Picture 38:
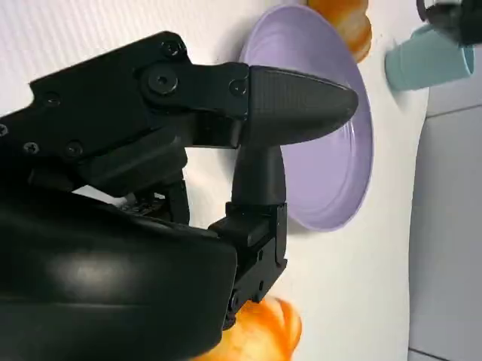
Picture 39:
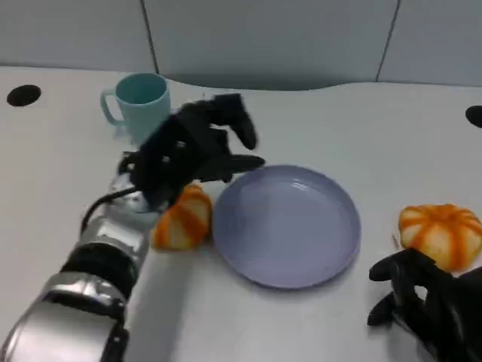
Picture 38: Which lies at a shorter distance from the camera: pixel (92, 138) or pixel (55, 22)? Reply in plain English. For pixel (92, 138) versus pixel (55, 22), closer to the camera is pixel (92, 138).
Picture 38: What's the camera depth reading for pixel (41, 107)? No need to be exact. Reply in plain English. The estimated depth of pixel (41, 107) from the camera is 6 centimeters.
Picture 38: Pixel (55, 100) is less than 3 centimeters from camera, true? no
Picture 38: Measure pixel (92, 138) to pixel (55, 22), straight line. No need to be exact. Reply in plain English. Measured in 3D, the distance from pixel (92, 138) to pixel (55, 22) is 13 centimeters.
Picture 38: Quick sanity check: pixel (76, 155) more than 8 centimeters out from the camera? no
